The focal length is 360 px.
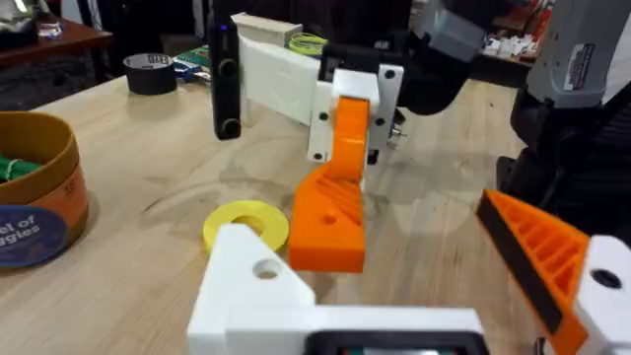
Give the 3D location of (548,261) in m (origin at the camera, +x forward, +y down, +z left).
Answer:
(0.157, 0.035, -0.103)

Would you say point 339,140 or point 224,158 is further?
point 224,158

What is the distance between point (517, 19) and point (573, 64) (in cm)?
158.0

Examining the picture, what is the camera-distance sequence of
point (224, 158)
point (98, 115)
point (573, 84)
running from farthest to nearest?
point (98, 115), point (224, 158), point (573, 84)

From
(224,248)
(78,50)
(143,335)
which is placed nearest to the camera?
(224,248)

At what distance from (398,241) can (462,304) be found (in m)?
0.092

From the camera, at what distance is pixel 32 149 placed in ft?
1.238

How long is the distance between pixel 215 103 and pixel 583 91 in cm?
37.0

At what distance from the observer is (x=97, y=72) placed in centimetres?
246.5

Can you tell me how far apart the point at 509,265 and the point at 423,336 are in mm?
104

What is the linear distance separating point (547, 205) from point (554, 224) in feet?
0.941

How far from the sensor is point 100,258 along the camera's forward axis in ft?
1.131

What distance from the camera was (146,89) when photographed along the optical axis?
64.0 centimetres

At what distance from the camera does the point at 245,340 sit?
104 mm

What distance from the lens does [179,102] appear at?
636 mm

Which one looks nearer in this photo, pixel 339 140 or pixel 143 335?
pixel 339 140

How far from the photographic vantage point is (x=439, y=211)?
45.8cm

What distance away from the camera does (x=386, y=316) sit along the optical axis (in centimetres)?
10.2

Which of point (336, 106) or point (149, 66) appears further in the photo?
point (149, 66)

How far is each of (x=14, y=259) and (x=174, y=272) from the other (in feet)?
0.431

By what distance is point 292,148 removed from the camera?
0.545 metres

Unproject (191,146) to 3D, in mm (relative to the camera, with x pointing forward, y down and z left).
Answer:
(523, -50, 176)

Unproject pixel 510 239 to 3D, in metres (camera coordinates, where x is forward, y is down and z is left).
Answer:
(0.176, 0.028, -0.097)
